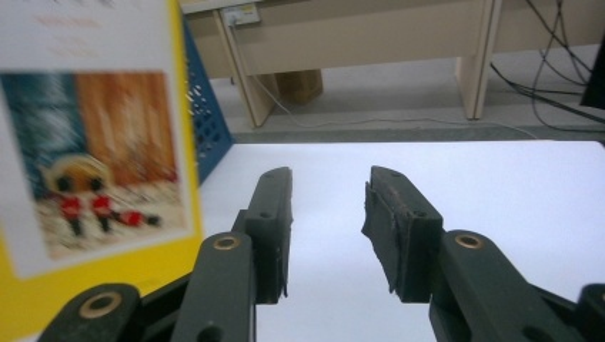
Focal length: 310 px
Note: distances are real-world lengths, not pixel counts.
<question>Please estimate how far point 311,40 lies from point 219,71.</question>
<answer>1.9ft.</answer>
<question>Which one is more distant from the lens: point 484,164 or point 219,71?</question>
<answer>Point 219,71.</answer>
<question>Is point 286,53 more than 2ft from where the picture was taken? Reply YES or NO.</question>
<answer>YES.</answer>
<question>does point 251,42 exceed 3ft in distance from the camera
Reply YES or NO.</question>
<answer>YES.</answer>
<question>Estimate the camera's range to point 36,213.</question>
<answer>0.6ft.</answer>
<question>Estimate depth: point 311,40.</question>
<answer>4.9ft.</answer>
